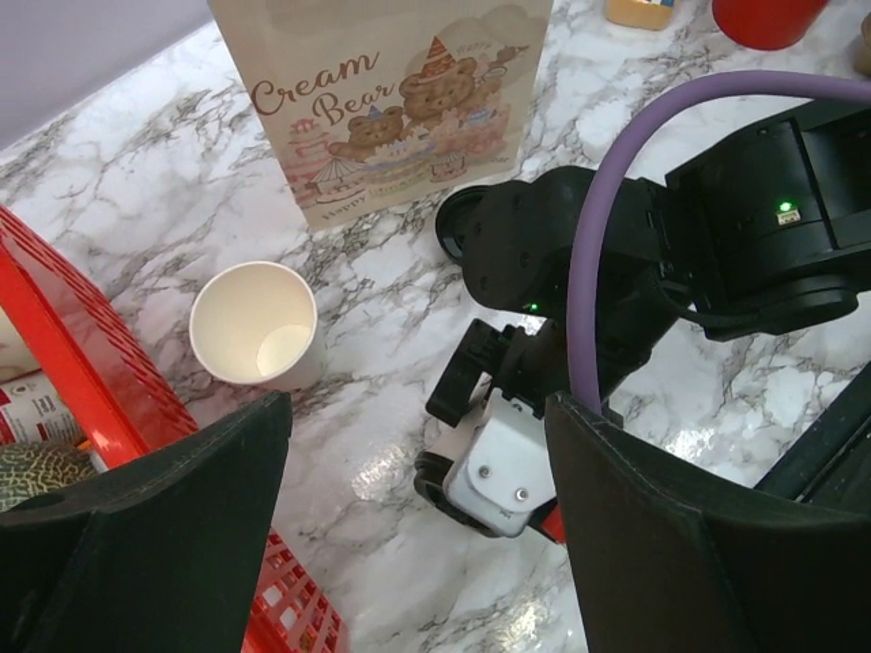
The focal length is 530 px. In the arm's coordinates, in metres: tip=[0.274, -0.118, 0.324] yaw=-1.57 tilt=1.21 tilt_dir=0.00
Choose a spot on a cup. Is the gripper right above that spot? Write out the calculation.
Cup: pixel (255, 329)
Spot straight below the gripper: (430, 477)
Offset right in the picture ≈ -0.145 m
Offset up in the picture ≈ 0.114 m
Picture right, in the arm's axes = (cos(yaw), sin(yaw)) = (cos(-1.57), sin(-1.57)) = (0.001, -1.000)
Picture up, in the arm's axes = (-sin(yaw), cos(yaw)) = (1.000, 0.001)
Move = offset right × picture right + offset up × picture up = -0.145 × (0.001, -1.000) + 0.114 × (1.000, 0.001) = (0.114, 0.145) m
Target = tip + move = (0.274, -0.118) + (0.114, 0.145) = (0.388, 0.027) m
Length of the move = √(0.114² + 0.145²) = 0.184 m
Lined up (within 0.02 m)? 0.184 ≥ 0.02, so no
